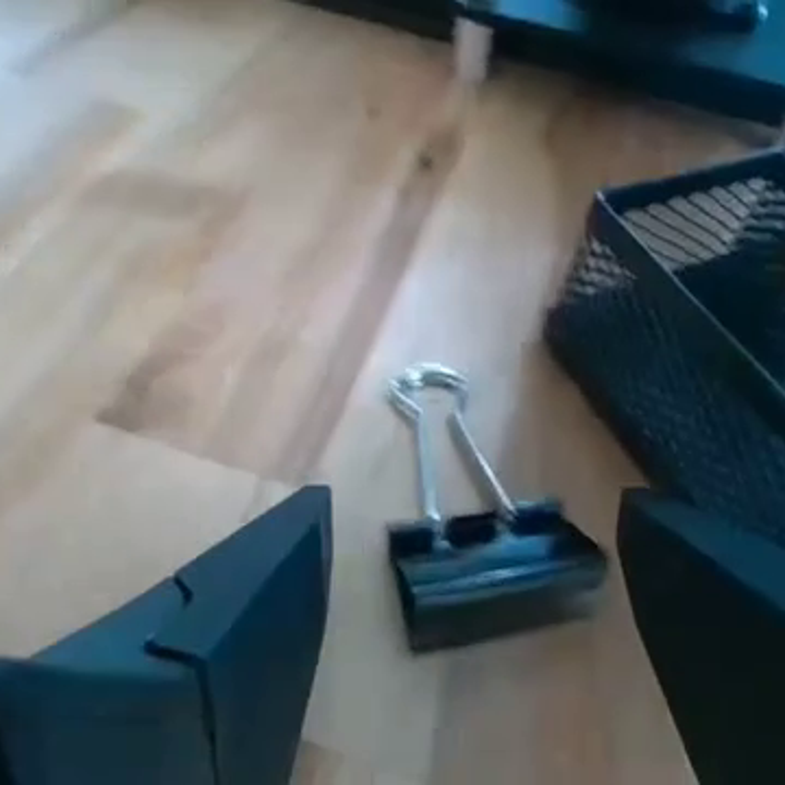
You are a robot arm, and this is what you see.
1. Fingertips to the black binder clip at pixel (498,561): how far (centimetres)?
1.4 cm
